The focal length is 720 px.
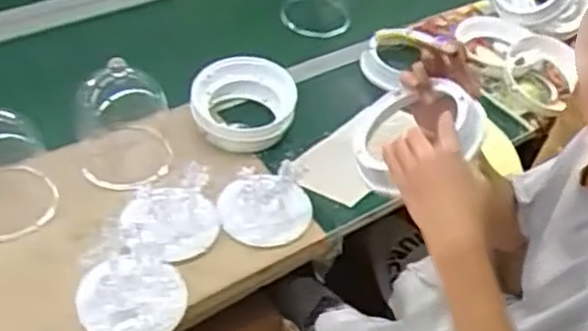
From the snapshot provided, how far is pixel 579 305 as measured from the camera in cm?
73.8

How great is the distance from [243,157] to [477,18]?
53.9cm

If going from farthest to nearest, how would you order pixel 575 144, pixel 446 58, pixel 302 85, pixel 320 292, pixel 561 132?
pixel 302 85
pixel 320 292
pixel 561 132
pixel 575 144
pixel 446 58

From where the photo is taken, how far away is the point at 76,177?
1079 millimetres

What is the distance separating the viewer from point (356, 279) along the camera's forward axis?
1228 millimetres

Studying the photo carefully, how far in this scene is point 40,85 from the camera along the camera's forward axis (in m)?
1.245

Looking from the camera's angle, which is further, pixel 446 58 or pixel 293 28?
pixel 293 28

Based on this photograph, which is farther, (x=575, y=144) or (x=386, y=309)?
(x=386, y=309)

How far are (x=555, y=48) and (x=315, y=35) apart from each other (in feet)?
1.460

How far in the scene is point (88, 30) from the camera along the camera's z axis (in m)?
1.378

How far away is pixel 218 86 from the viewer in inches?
47.80

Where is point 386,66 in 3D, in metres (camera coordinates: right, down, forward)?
(0.169, -0.179, 1.311)

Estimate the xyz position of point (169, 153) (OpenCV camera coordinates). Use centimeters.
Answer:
(-19.8, -1.8, 114.1)

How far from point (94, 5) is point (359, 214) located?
713 millimetres

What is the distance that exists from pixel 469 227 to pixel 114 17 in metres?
0.938

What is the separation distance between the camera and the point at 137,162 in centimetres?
113.9

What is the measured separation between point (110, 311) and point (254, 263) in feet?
0.678

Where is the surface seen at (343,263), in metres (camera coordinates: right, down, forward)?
(0.085, 0.168, 1.235)

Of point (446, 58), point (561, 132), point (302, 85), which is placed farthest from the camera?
point (302, 85)

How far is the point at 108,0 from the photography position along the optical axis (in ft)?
4.591

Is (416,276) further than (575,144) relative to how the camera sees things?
Yes

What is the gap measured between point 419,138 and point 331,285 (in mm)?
513

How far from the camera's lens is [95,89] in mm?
1045
